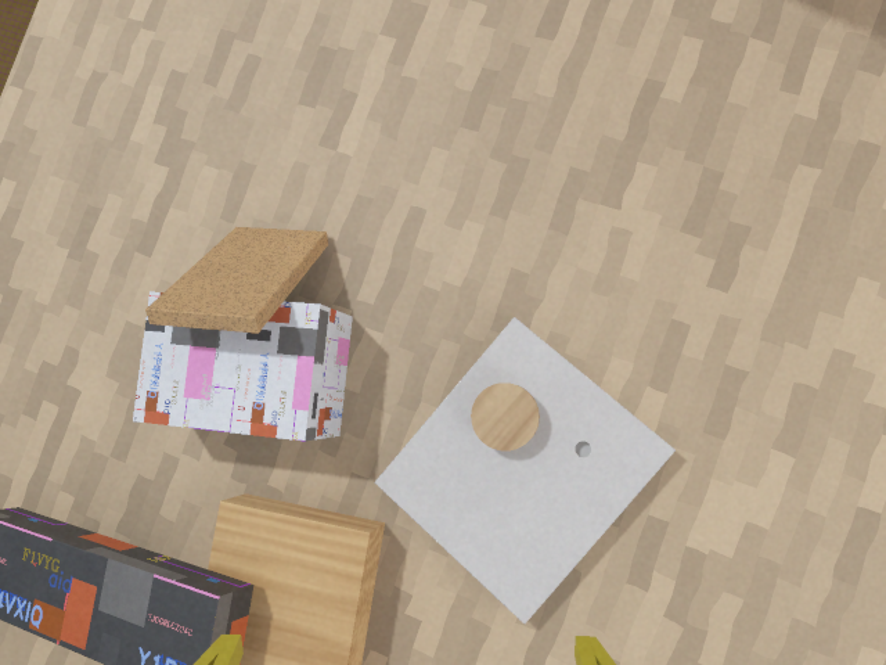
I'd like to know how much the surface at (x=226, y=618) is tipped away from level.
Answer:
79 degrees
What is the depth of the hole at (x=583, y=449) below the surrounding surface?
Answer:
0.4 cm
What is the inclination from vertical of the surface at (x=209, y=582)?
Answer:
0 degrees
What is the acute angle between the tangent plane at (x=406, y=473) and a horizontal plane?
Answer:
0 degrees
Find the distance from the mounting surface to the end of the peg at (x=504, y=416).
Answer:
1.1 cm
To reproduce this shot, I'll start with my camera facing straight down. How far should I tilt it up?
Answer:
12 degrees
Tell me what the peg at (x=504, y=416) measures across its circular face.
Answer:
3.0 cm
